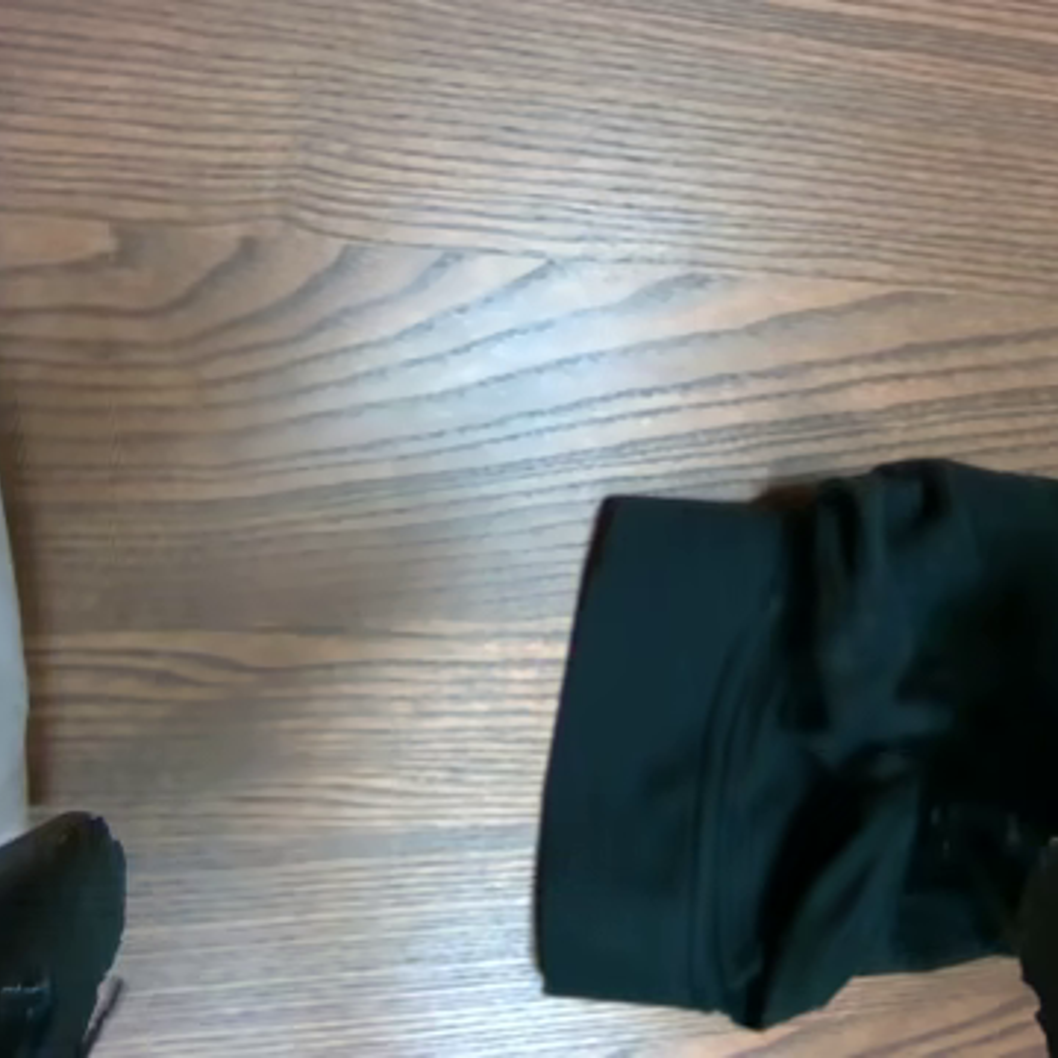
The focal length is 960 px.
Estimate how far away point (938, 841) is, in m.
0.338
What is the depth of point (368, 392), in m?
0.303
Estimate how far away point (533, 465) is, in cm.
31.9
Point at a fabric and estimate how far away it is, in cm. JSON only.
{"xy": [859, 680], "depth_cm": 33.5}
